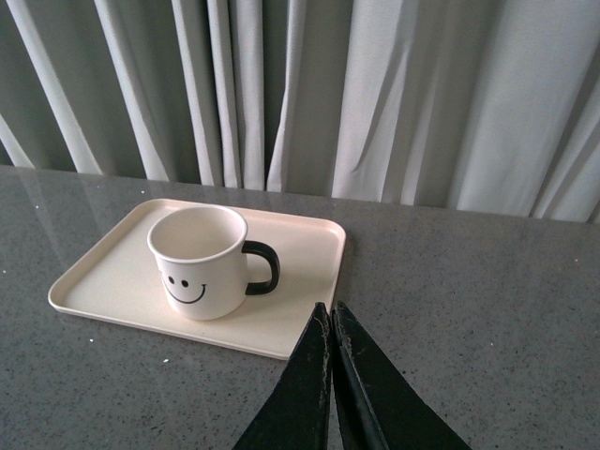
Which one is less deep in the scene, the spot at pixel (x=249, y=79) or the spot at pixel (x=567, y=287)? spot at pixel (x=567, y=287)
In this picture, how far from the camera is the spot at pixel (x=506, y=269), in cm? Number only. 44.7
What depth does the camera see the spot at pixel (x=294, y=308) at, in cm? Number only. 39.3
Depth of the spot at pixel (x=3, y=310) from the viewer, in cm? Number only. 38.9
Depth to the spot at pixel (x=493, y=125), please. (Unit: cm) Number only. 46.7
